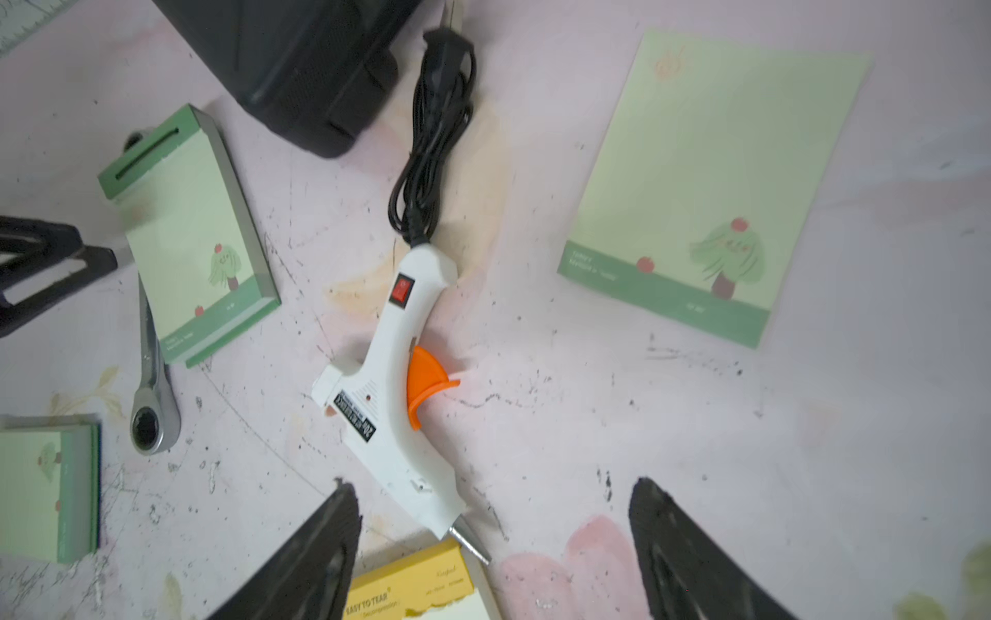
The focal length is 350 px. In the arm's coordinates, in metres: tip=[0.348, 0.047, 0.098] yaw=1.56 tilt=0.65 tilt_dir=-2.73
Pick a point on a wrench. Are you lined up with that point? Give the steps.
Wrench: at (156, 422)
Spot straight below the gripper: (541, 434)
Offset right in the picture ≈ -0.278 m
Offset up in the picture ≈ -0.014 m, after correcting for the viewing angle (in raw pixels, the point is above the landing spot)
Picture right, in the arm's axes = (cos(yaw), sin(yaw)) = (cos(1.56), sin(1.56)) = (0.011, 1.000)
Picture up, in the arm's axes = (-sin(yaw), cos(yaw)) = (-1.000, 0.011)
Move = offset right × picture right + offset up × picture up = -0.278 × (0.011, 1.000) + (-0.014) × (-1.000, 0.011) = (0.011, -0.278) m
New position = tip + move = (0.348, 0.047) + (0.011, -0.278) = (0.359, -0.231) m
Distance to move = √(0.011² + (-0.278)²) = 0.278 m
Lined up (within 0.02 m)? 0.278 ≥ 0.02, so no
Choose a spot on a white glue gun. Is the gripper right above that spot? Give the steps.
White glue gun: at (377, 394)
Spot straight below the gripper: (541, 434)
Offset right in the picture ≈ -0.080 m
Offset up in the picture ≈ 0.016 m
Picture right, in the arm's axes = (cos(yaw), sin(yaw)) = (cos(1.56), sin(1.56)) = (0.011, 1.000)
Picture up, in the arm's axes = (-sin(yaw), cos(yaw)) = (-1.000, 0.011)
Move = offset right × picture right + offset up × picture up = -0.080 × (0.011, 1.000) + 0.016 × (-1.000, 0.011) = (-0.017, -0.080) m
New position = tip + move = (0.348, 0.047) + (-0.017, -0.080) = (0.331, -0.033) m
Distance to move = √((-0.017)² + (-0.080)²) = 0.082 m
Lined up (within 0.02 m)? 0.082 ≥ 0.02, so no
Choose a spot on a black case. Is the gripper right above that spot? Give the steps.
Black case: at (301, 59)
Spot straight below the gripper: (541, 434)
Offset right in the picture ≈ -0.102 m
Offset up in the picture ≈ 0.163 m
Picture right, in the arm's axes = (cos(yaw), sin(yaw)) = (cos(1.56), sin(1.56)) = (0.011, 1.000)
Picture up, in the arm's axes = (-sin(yaw), cos(yaw)) = (-1.000, 0.011)
Move = offset right × picture right + offset up × picture up = -0.102 × (0.011, 1.000) + 0.163 × (-1.000, 0.011) = (-0.164, -0.100) m
New position = tip + move = (0.348, 0.047) + (-0.164, -0.100) = (0.184, -0.053) m
Distance to move = √((-0.164)² + (-0.100)²) = 0.192 m
Lined up (within 0.02 m)? 0.192 ≥ 0.02, so no
